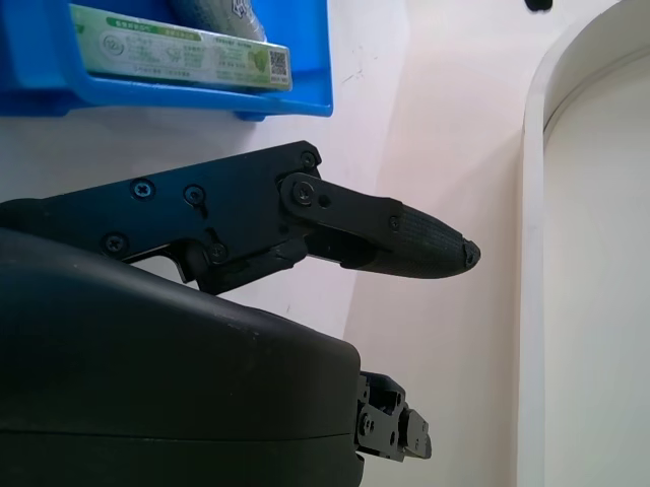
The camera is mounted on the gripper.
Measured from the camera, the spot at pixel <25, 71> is 14.6 cm away.
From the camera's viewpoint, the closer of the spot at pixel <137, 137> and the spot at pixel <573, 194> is the spot at pixel <137, 137>.
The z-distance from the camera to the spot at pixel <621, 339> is 71.7 cm.
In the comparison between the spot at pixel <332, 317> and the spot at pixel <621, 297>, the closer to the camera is the spot at pixel <332, 317>.
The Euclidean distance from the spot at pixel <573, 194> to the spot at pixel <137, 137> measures 90.1 cm.
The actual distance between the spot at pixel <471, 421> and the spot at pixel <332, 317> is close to 42.9 cm.
